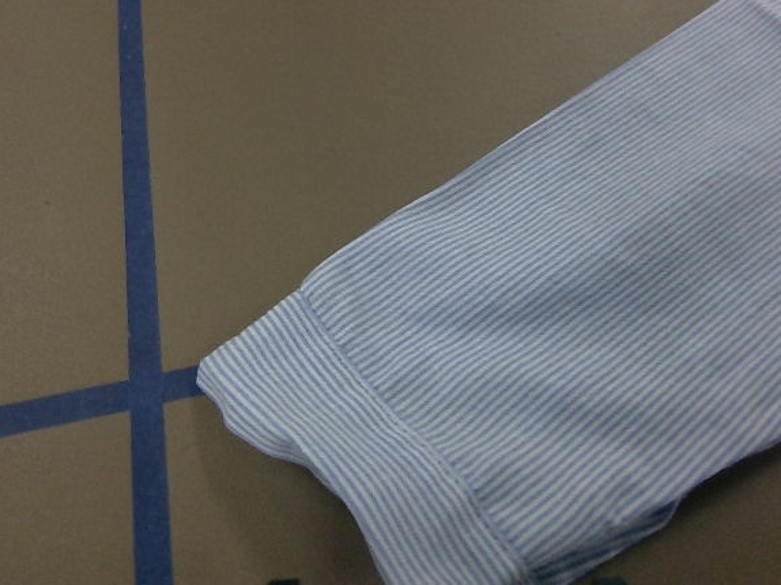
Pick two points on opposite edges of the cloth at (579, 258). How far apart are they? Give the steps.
Physical size: about 13.2 cm
Edges: (504, 143), (718, 470)
Apparent size = sqrt((718 - 504)^2 + (470 - 143)^2) = 391 px
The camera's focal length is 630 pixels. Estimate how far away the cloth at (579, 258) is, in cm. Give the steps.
Distance from the camera = focal length * physical size / apparent size = 630 * 13.2 / 391 = 21.3 cm
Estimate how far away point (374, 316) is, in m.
0.21
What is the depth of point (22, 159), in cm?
23.5
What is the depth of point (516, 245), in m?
0.22
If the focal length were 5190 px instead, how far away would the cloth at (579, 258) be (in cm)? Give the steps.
Distance from the camera = focal length * physical size / apparent size = 5190 * 13.2 / 391 = 175.2 cm
